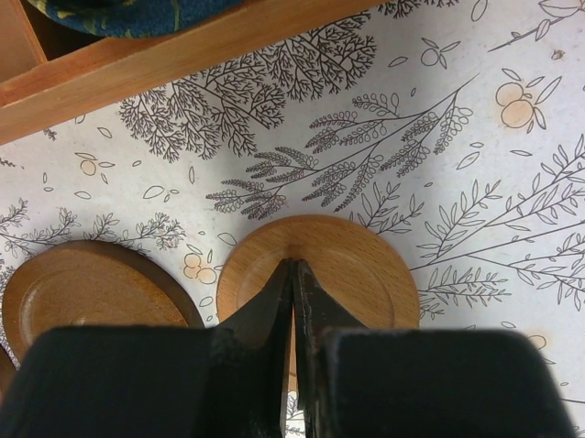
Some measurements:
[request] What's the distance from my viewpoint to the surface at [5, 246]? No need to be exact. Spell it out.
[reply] eighteen centimetres
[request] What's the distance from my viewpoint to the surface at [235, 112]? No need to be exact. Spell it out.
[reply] fourteen centimetres
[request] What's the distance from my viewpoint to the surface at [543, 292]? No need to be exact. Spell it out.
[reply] fourteen centimetres
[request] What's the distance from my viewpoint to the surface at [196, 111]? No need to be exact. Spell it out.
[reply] fourteen centimetres
